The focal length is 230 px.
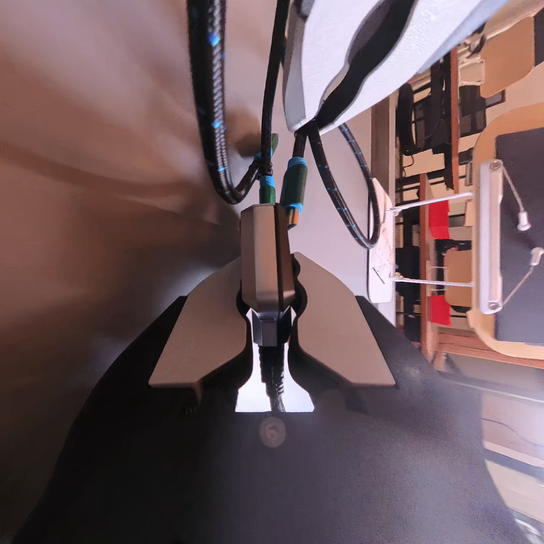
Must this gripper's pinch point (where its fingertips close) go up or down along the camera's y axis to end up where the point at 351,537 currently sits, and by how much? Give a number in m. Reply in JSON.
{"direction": "down", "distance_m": 0.051}

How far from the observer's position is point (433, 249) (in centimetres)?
170.1

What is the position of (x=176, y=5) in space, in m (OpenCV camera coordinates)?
(-0.053, -0.149, 0.127)

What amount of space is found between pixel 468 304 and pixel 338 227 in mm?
1562

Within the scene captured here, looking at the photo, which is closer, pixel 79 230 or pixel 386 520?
pixel 386 520

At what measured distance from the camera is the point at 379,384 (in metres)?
0.063

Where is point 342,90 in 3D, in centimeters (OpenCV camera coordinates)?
(3.8, -9.7, 12.2)

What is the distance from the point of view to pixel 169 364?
6.8cm

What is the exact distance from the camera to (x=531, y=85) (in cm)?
323.1

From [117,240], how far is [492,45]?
2.429 m

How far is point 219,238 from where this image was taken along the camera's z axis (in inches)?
5.91

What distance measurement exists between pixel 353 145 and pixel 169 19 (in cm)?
22.1

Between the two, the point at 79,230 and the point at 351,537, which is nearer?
the point at 351,537

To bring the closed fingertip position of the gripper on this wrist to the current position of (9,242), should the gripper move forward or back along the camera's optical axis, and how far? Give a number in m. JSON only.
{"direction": "back", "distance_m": 0.064}

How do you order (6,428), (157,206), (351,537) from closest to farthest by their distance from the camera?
(351,537) < (6,428) < (157,206)

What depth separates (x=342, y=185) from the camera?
312 mm

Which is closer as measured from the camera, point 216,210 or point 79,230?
point 79,230

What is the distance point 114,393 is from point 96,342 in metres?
0.052

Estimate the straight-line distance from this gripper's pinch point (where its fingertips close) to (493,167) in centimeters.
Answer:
36.2

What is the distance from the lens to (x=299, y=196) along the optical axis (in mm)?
126

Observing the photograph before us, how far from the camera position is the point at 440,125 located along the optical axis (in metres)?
1.443

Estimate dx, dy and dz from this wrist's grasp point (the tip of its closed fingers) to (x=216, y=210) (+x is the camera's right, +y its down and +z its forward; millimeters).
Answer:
(-36, -32, 5)

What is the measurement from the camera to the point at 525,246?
30.8 cm

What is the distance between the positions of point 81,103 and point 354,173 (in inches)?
13.18

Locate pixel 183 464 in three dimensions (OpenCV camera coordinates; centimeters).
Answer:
(-1.7, 3.8, 4.5)

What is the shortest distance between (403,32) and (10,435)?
0.213 metres

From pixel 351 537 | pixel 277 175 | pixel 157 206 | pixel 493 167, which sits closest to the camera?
pixel 351 537
